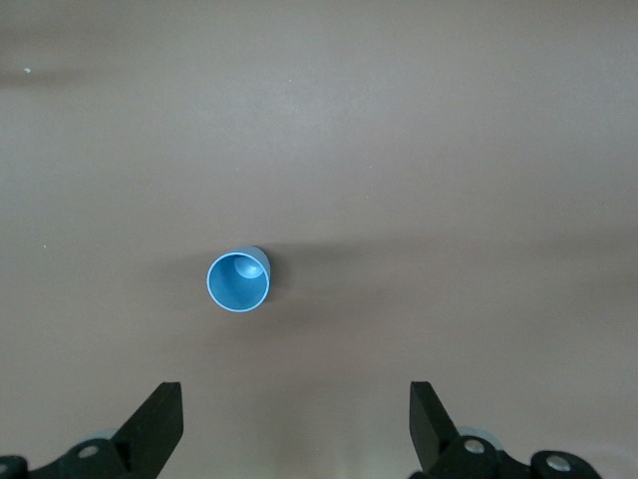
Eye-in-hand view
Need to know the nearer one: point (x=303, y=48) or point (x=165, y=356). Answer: Point (x=303, y=48)
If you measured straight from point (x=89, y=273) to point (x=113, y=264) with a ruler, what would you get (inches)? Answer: 1.6 in
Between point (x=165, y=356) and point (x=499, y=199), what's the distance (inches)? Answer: 22.6 in
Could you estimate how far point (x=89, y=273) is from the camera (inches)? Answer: 22.8 in
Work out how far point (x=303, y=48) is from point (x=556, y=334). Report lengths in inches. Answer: 23.4 in
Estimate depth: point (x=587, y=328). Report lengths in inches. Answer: 24.9 in
